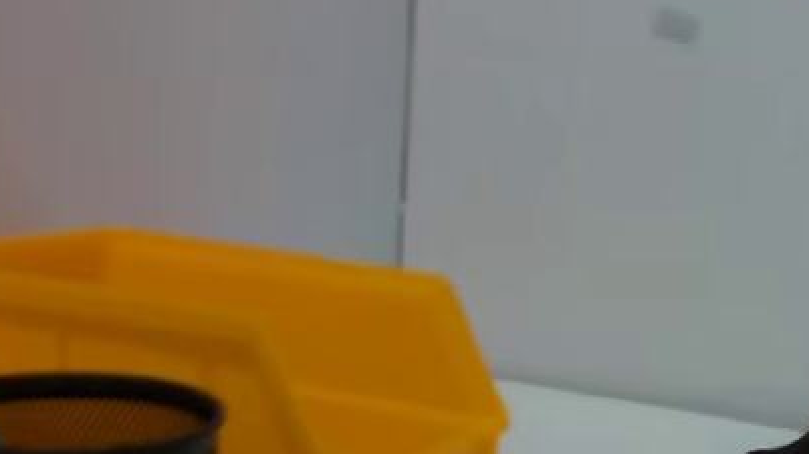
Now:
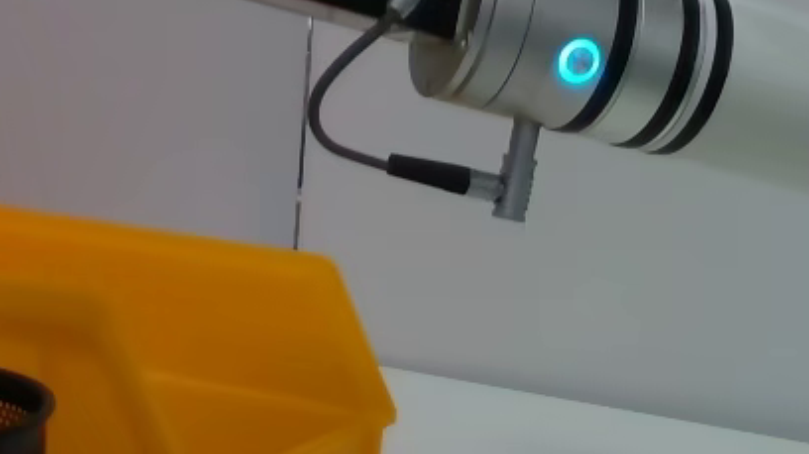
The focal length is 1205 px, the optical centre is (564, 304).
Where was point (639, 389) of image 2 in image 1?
[730, 398]
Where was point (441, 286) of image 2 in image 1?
[538, 300]
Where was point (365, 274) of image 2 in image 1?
[466, 289]
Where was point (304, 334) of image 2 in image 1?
[424, 347]
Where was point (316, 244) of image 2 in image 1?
[419, 262]
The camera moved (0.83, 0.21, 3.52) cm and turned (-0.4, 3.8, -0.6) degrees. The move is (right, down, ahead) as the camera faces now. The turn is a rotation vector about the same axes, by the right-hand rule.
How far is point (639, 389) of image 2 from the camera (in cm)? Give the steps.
In image 1: (730, 398)
Lens distortion: small
Without the rotation = (730, 398) rotated by (0.4, -3.8, 0.6) degrees = (648, 390)
Parallax in x = 648 - 639 = 9 px, too small to triangulate
Depth: about 81.5 cm
